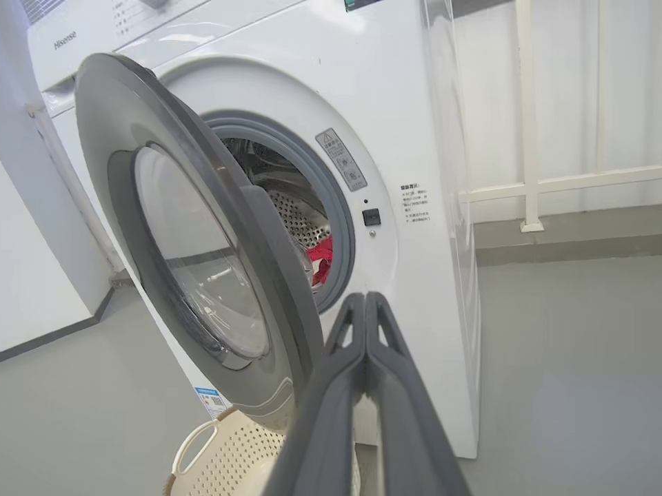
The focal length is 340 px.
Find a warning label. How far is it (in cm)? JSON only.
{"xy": [331, 143], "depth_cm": 39.0}
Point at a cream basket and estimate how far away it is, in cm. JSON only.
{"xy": [227, 470], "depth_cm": 58.0}
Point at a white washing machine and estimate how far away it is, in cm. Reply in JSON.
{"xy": [365, 152], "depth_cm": 37.9}
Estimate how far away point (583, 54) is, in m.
0.875
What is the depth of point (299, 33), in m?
0.341
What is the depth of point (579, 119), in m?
0.940
